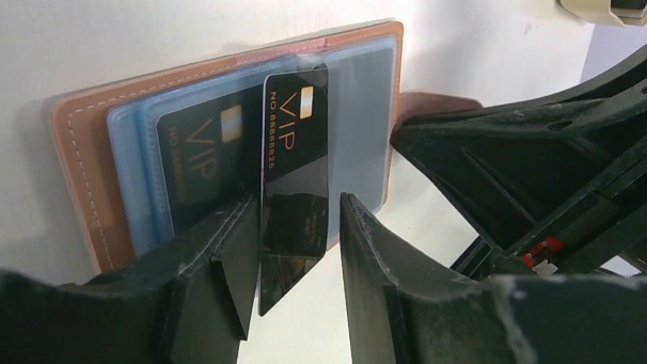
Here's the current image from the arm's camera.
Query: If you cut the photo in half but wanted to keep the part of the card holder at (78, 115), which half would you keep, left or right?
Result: left
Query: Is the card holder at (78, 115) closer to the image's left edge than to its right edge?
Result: yes
